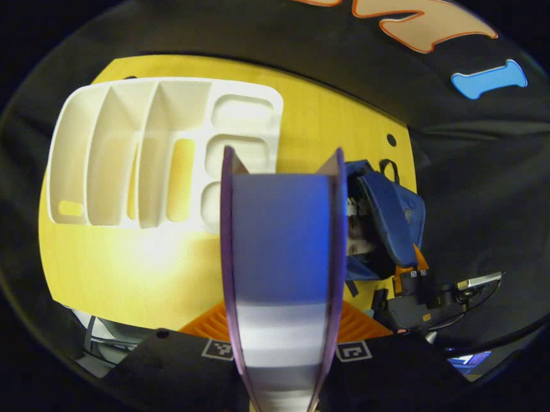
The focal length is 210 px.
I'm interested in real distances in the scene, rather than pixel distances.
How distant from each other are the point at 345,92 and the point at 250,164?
1.621ft

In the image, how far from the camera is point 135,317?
31.4 centimetres

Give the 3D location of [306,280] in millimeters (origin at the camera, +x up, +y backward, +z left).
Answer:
(-27, -61, -10)

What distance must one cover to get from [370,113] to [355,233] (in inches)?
18.56

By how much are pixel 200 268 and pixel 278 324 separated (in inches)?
14.47

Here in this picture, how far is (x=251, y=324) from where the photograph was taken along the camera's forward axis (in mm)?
60

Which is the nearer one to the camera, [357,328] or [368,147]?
[357,328]

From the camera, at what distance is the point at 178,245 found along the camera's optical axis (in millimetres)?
369

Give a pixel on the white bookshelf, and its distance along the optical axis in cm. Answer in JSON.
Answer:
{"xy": [159, 150], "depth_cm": 30.2}

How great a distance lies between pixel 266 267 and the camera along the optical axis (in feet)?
0.202

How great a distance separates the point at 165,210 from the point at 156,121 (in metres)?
0.195

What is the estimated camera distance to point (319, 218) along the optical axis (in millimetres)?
63

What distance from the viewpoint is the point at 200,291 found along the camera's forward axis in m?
0.374

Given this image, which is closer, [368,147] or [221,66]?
[221,66]

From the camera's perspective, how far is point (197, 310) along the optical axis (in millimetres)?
367

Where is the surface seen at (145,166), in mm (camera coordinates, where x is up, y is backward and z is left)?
(63, -243, 184)

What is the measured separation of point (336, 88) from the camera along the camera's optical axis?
516 mm

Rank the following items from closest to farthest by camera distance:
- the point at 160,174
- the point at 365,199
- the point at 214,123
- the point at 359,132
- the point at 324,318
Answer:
1. the point at 324,318
2. the point at 214,123
3. the point at 160,174
4. the point at 365,199
5. the point at 359,132
